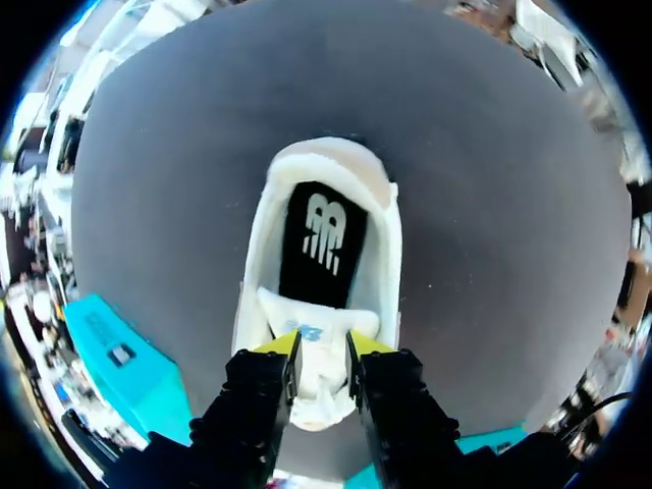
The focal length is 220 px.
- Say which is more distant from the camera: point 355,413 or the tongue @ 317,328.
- Point 355,413.
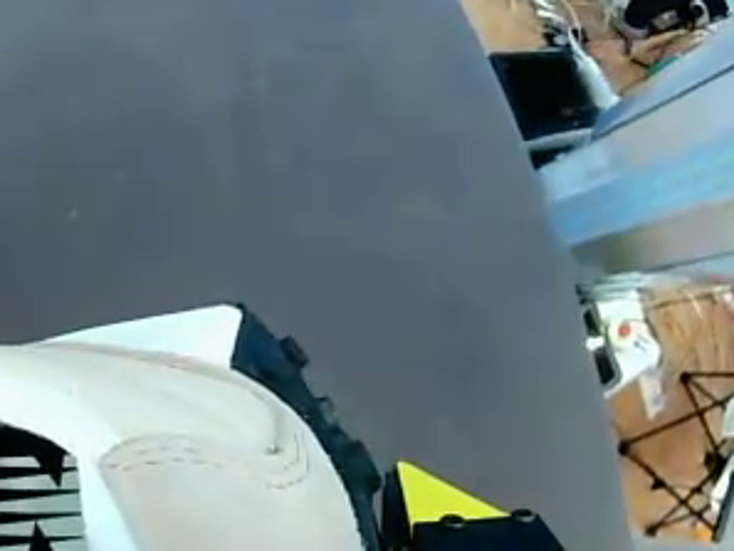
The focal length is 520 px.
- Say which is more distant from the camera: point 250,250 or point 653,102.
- Point 653,102.
